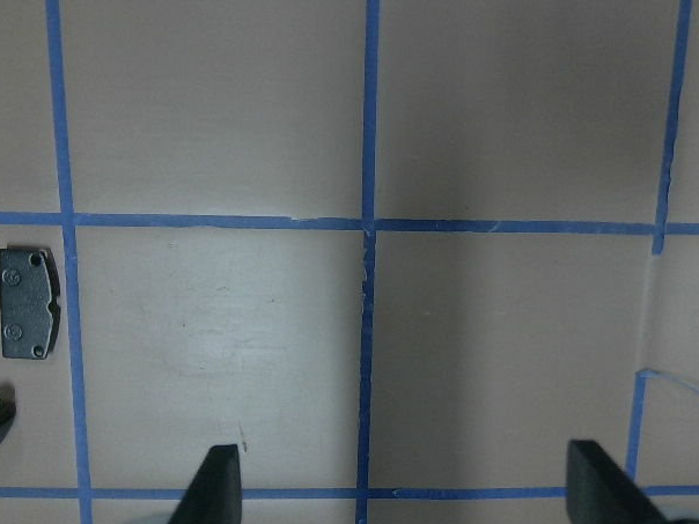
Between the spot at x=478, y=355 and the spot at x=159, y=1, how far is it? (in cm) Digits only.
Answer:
38.0
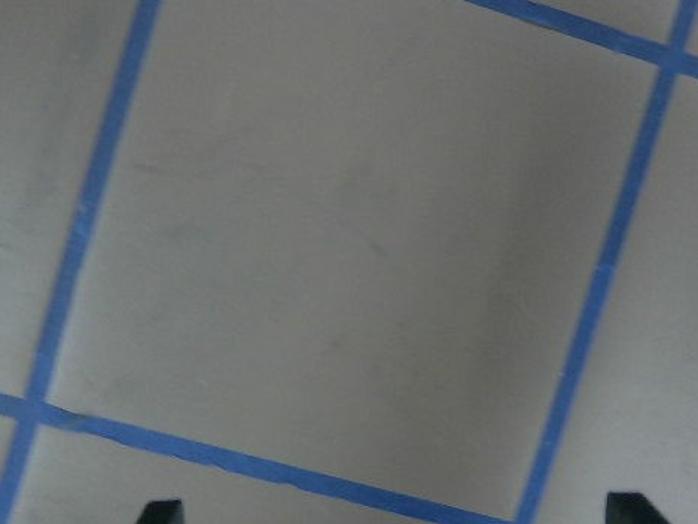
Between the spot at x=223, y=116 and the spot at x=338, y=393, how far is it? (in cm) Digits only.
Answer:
13.8
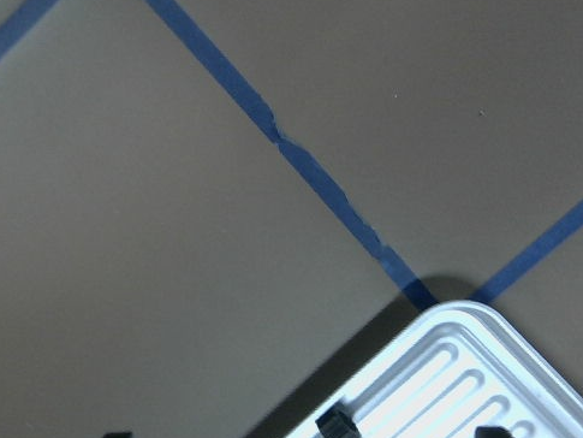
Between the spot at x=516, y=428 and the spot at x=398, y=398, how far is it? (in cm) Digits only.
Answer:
6.4
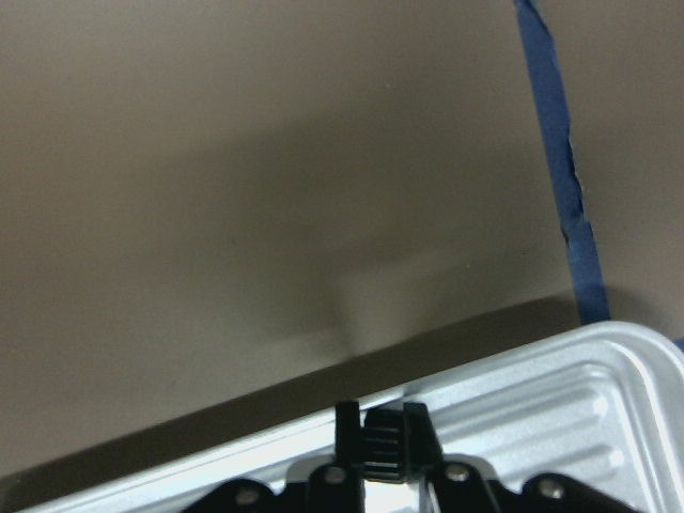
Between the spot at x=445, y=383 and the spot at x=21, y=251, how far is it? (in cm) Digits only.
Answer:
14.9
